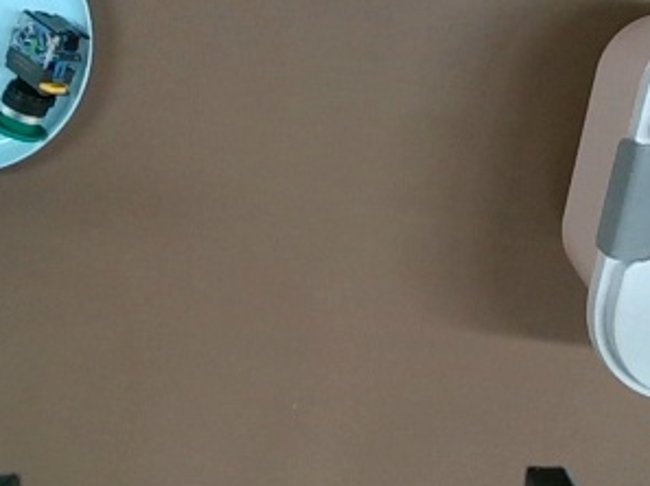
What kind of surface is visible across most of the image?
It is a plain, flat brown surface.
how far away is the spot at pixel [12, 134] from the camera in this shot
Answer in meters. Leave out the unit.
0.550
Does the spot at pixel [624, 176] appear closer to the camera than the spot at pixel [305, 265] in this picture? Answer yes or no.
Yes.
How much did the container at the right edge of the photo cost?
The photo cannot show its price.
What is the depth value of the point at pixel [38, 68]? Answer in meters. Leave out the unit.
0.518
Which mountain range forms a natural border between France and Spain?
The Pyrenees.
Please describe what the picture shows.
The picture shows a largely empty brown surface with part of a light blue dish holding small components at the upper left, part of a pinkish container with a white rim and a grey clasp-like piece at the right, and dark tips at the bottom edge.
